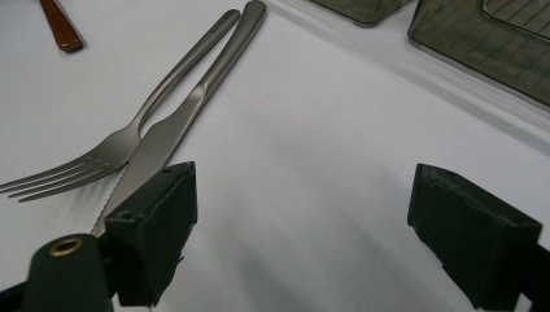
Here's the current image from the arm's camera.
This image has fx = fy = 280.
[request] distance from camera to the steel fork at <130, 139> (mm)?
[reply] Its depth is about 153 mm.
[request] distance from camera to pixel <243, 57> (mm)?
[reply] Its depth is about 193 mm.
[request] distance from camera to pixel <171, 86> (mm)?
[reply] Its depth is about 180 mm.
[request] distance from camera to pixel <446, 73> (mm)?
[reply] Its depth is about 172 mm.
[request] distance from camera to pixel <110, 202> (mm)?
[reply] Its depth is about 131 mm.
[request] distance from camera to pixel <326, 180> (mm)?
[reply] Its depth is about 134 mm.
